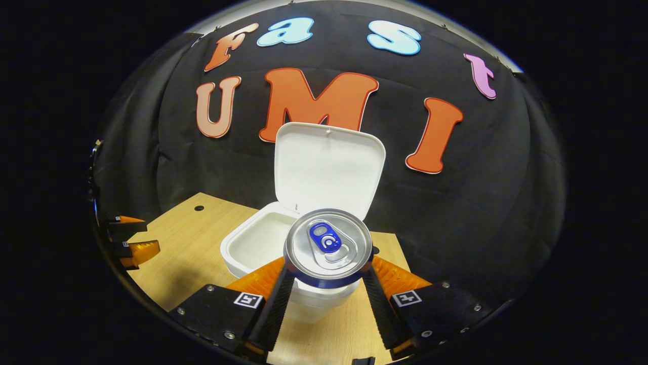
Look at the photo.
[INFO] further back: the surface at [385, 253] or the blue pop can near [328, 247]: The surface at [385, 253].
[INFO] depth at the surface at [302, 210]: 33.8 centimeters.
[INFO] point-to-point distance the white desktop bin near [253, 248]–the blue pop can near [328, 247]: 22.6 centimeters.
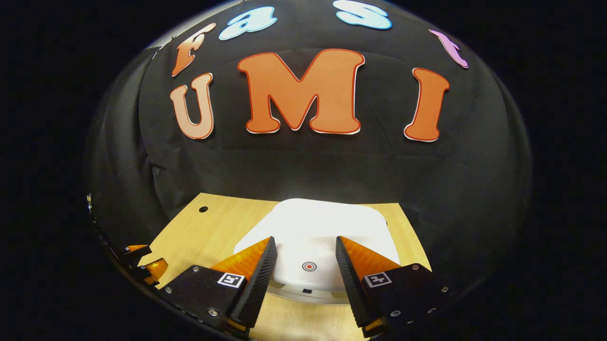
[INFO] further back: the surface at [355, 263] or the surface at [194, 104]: The surface at [194, 104].
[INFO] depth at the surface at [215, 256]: 43.6 centimeters.
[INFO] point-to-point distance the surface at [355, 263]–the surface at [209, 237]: 68.2 centimeters.
